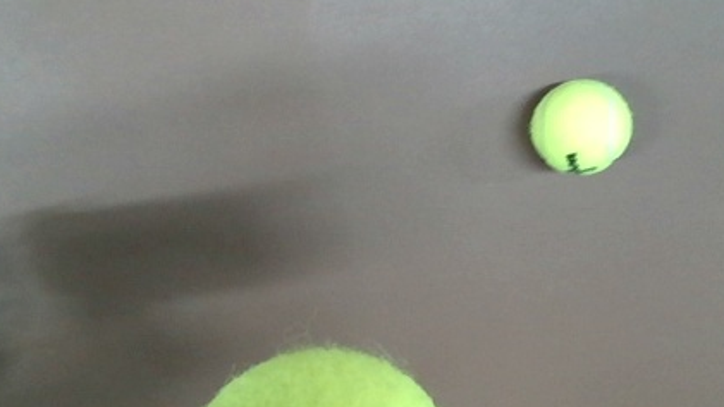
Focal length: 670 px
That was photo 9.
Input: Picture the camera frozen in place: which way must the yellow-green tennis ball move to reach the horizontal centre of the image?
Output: left
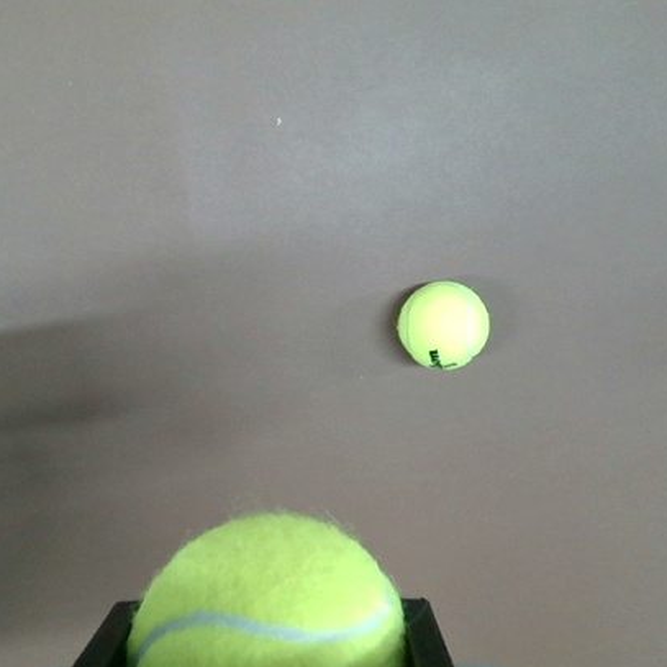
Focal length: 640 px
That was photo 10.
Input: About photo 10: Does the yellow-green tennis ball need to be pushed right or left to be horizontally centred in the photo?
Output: left
